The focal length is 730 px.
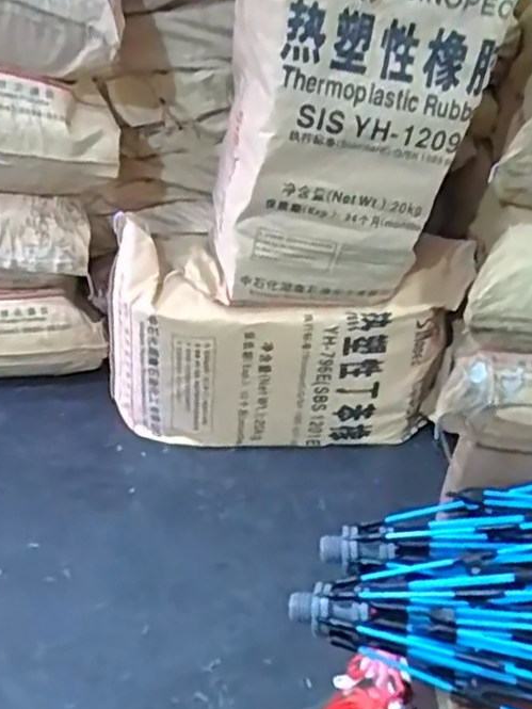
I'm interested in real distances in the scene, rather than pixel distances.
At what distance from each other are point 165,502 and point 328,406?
394mm

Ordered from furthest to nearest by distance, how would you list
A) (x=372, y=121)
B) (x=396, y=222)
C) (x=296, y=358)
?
1. (x=296, y=358)
2. (x=396, y=222)
3. (x=372, y=121)

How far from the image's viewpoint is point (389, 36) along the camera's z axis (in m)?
1.138

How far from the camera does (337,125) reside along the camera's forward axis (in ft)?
3.902

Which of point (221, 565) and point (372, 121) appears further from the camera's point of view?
point (221, 565)

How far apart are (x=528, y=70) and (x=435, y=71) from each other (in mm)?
476

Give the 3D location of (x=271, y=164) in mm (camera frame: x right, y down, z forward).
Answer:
(9, -324, 1239)

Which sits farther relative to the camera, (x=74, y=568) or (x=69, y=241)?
(x=69, y=241)

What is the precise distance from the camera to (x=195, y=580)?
4.528 feet

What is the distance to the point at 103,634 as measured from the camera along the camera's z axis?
1.258m

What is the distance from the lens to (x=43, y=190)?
4.940 ft

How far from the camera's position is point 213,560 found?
1424mm

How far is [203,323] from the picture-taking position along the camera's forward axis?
1.442 metres

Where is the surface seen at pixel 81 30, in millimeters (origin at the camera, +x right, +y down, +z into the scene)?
(-315, -554, 1231)

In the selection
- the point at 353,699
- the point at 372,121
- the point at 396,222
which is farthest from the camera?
the point at 396,222

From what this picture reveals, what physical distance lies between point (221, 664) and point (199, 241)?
87.5 centimetres

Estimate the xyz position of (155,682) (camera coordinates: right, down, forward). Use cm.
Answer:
(-17.3, 51.1, 117.9)

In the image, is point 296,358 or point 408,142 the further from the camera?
point 296,358

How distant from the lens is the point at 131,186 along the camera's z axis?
1659 mm

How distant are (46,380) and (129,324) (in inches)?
16.27

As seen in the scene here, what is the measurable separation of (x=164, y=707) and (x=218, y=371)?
618 millimetres

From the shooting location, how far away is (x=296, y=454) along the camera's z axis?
5.360 feet

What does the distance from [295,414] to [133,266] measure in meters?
0.463
